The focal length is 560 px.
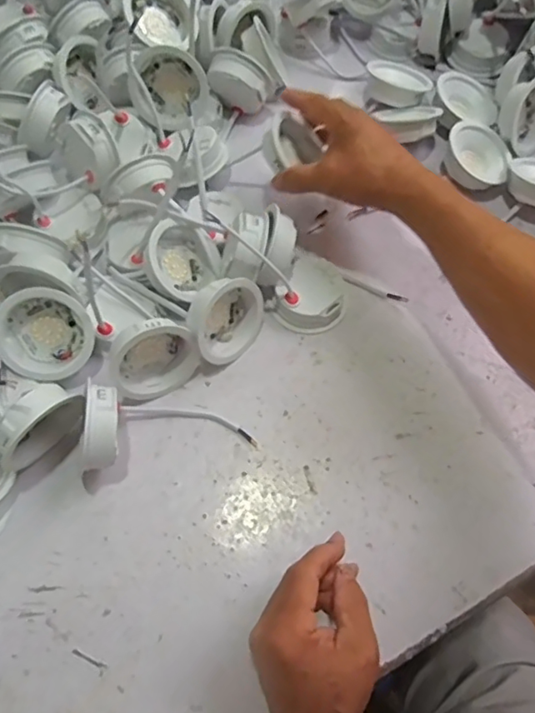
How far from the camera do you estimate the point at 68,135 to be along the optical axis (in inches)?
20.01

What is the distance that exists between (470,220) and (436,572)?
0.845 feet

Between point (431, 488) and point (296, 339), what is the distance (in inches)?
6.56

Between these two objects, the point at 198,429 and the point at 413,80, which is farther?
the point at 413,80

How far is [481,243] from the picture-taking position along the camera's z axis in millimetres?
380

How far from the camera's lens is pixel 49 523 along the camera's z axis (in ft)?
1.371

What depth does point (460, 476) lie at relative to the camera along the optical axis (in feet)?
1.429

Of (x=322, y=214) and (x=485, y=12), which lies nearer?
(x=322, y=214)

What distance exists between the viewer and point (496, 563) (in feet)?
1.342

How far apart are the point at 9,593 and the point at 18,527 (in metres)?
0.046

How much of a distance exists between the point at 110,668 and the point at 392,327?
0.342 metres

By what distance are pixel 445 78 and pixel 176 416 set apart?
1.451ft

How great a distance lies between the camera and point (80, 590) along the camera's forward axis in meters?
0.399

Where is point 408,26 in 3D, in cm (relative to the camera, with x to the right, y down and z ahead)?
(15.8, -36.5, 62.6)

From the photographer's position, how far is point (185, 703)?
373 mm

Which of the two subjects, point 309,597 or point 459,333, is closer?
point 309,597

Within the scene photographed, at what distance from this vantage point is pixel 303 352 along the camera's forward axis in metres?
0.478

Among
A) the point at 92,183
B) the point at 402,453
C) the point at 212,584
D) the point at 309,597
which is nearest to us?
the point at 309,597

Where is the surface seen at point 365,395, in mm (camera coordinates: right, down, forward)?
(82, 33, 461)

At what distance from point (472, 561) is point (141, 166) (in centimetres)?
41.8

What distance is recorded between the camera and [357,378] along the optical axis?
0.467 metres

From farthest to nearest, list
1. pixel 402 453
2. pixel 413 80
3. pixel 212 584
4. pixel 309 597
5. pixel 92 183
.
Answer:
1. pixel 413 80
2. pixel 92 183
3. pixel 402 453
4. pixel 212 584
5. pixel 309 597

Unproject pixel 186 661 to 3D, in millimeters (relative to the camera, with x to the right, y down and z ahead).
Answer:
(-56, 212, 380)
